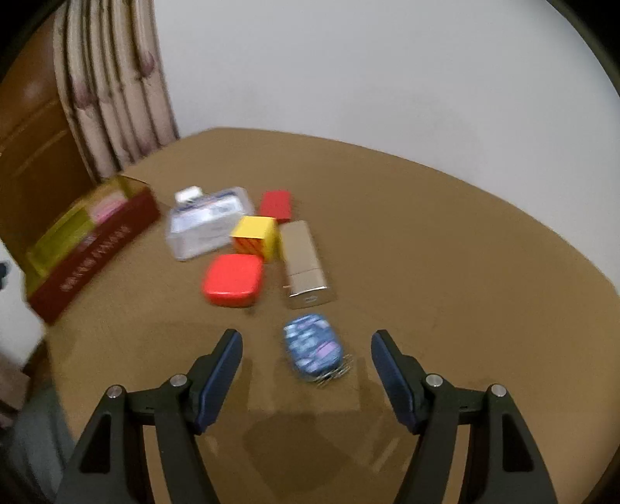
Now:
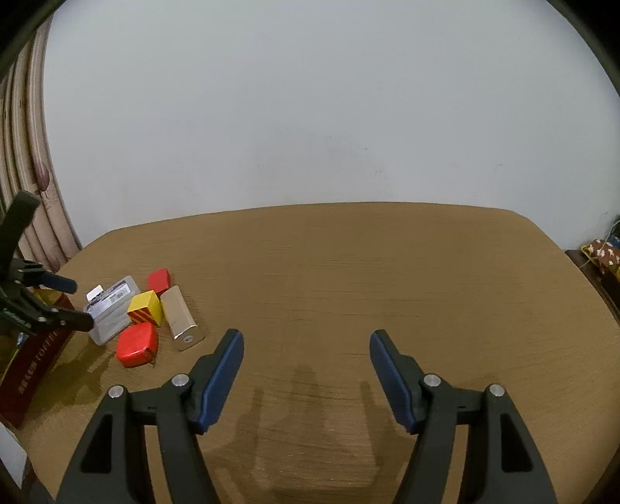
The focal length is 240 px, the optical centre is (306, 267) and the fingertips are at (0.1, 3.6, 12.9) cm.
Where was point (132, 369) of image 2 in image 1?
[220, 308]
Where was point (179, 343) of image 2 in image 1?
[296, 301]
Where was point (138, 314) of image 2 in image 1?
[245, 243]
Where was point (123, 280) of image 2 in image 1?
[232, 191]
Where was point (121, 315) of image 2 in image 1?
[220, 231]
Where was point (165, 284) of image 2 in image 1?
[287, 213]
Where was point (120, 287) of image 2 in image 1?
[225, 199]
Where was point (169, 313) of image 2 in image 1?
[290, 256]
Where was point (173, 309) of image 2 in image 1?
[296, 255]
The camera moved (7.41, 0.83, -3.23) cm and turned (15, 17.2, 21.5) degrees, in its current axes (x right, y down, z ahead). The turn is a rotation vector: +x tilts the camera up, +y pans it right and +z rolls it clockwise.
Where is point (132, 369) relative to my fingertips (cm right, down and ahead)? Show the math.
Match in image 1: (220, 308)
Lens distortion: too large to triangulate
Estimated depth ≈ 16.3 cm
Right of the camera ≈ -16.1 cm
Down from the camera ≈ 9.4 cm
Offset = (right, down, depth) - fingertips = (-16.1, 9.4, 16.3) - (0.1, 3.6, 12.9) = (-16.2, 5.8, 3.4) cm
If I closed now, would that point be between the fingertips? no
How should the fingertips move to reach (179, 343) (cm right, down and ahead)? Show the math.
Match in image 1: (296, 301)
Lens distortion: too large to triangulate
Estimated depth ≈ 17.9 cm
Right of the camera ≈ -11.0 cm
Down from the camera ≈ 6.6 cm
Offset = (right, down, depth) - fingertips = (-11.0, 6.6, 17.9) - (0.1, 3.6, 12.9) = (-11.1, 3.0, 5.0) cm
If I closed now, would that point be between the fingertips? no
